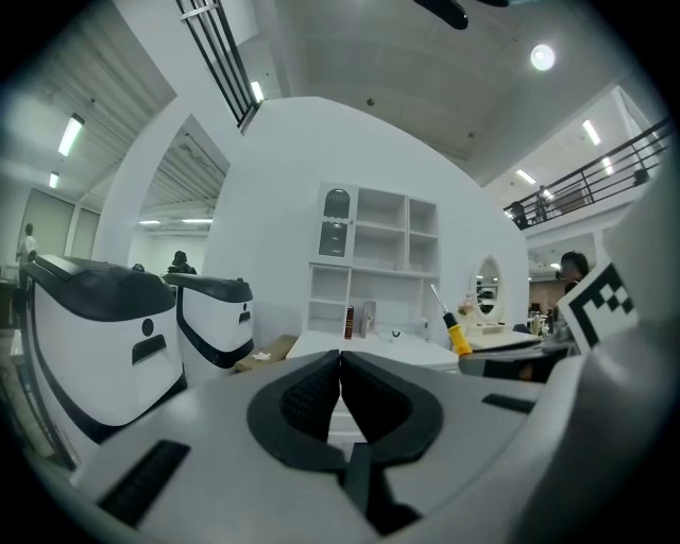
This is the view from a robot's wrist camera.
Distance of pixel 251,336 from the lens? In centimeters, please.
Approximately 106 centimeters.
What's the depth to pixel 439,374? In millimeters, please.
Approximately 64 millimeters.
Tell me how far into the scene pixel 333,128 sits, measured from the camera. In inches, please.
The camera is 61 inches from pixel 333,128.
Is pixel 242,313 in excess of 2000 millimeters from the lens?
no
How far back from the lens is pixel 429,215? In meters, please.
1.26 meters or so.
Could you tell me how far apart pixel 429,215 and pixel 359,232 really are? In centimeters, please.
They're about 66 centimeters apart.
